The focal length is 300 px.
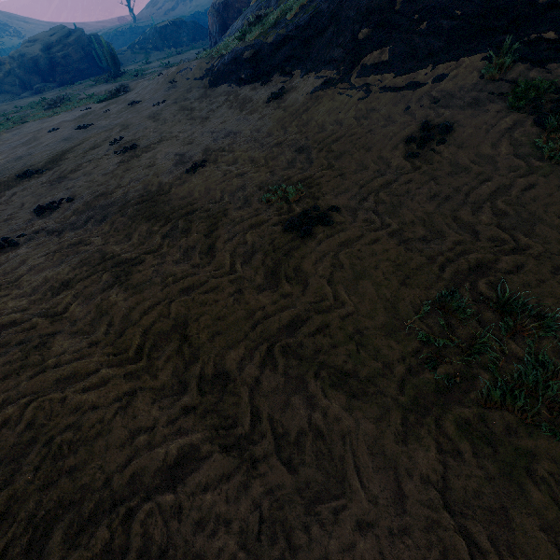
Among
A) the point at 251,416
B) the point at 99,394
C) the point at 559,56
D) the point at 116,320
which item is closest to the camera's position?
the point at 251,416

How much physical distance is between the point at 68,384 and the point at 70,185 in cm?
644

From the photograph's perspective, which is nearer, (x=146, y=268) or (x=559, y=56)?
(x=146, y=268)

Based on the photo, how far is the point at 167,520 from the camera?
175 cm

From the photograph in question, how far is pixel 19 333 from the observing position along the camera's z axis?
3.23 metres

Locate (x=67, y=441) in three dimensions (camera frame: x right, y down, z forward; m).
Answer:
(-1.51, 1.15, 2.18)

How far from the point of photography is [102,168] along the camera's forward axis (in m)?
7.85

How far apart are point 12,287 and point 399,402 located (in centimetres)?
489

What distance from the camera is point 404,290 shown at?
2.88 meters

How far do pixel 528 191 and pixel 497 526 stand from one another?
3.48 metres

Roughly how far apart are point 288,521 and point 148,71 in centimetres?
3357

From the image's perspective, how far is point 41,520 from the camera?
178 centimetres

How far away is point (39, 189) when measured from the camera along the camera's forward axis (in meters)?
7.52

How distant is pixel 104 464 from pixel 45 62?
151 ft

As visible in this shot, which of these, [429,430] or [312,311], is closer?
[429,430]

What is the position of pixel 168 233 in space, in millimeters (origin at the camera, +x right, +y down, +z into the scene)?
(-1718, -715, 4642)

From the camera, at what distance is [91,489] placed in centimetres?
192

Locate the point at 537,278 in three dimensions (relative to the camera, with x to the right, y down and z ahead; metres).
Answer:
(2.35, -0.01, 2.67)

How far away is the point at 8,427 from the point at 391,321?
3.16 m

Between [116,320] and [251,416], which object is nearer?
[251,416]

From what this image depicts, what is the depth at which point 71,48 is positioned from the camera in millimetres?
33758

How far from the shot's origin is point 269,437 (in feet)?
6.80

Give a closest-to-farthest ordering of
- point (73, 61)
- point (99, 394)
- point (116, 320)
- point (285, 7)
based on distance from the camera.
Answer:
point (99, 394)
point (116, 320)
point (285, 7)
point (73, 61)
